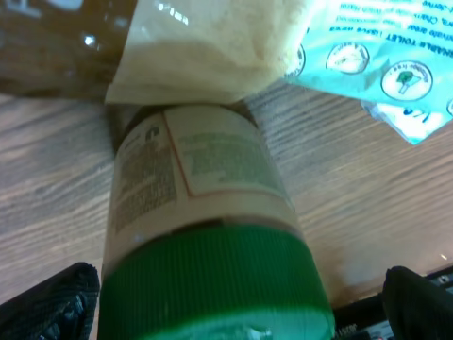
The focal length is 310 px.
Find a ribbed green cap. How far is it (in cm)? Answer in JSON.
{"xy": [219, 282], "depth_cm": 6.8}
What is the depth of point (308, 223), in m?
0.204
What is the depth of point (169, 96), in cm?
11.7
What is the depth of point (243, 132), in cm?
11.2
